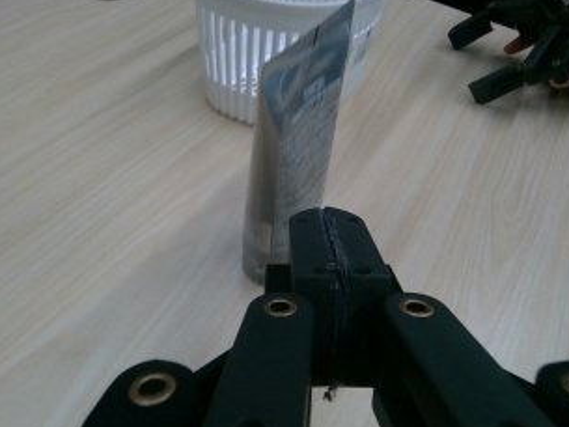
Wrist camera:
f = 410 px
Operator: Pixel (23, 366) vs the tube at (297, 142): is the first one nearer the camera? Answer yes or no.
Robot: no
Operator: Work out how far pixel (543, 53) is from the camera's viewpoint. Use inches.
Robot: 13.1 in
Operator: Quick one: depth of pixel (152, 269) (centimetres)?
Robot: 23.3 cm
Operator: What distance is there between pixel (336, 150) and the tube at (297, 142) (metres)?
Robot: 0.154 m
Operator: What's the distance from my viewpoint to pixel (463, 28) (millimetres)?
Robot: 416 mm
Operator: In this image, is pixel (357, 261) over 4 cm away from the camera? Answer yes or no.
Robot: yes
